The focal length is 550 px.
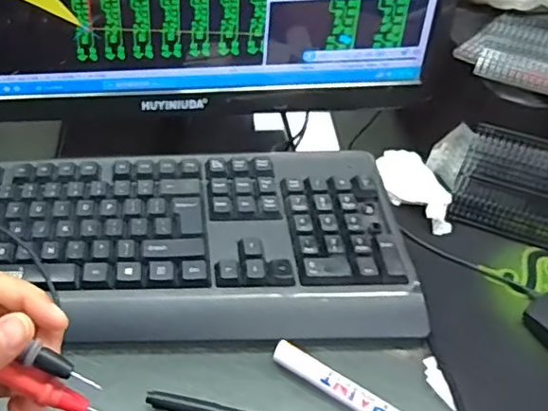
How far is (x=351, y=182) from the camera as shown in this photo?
478mm

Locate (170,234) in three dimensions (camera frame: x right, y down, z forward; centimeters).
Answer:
(-8.0, 2.2, 42.2)

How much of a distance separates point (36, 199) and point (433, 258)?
30.9cm

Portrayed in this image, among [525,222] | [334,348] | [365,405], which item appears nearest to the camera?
[365,405]

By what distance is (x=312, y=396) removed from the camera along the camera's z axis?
391 millimetres

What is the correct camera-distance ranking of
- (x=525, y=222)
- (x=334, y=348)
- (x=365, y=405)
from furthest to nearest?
(x=525, y=222) → (x=334, y=348) → (x=365, y=405)

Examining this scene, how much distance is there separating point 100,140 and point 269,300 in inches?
9.93

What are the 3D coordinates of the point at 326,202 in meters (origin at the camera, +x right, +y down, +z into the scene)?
(0.037, -0.004, 0.460)

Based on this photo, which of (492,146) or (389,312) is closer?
(389,312)

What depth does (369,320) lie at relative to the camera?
0.425m

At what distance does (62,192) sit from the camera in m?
0.427

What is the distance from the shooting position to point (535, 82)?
0.438 m

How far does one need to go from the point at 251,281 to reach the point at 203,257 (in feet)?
0.124

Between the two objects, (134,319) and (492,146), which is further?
(492,146)

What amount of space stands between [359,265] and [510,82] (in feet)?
0.558

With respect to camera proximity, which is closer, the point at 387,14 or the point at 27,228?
the point at 27,228

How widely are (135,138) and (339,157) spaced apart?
0.209m

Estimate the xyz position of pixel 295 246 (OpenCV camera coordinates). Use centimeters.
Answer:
(1.2, 3.0, 43.3)

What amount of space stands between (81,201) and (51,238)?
0.041 metres

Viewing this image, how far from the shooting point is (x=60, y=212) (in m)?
0.417

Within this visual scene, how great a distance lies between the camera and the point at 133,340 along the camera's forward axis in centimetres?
39.1

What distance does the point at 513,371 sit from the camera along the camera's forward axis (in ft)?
1.391

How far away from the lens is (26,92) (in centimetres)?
43.7
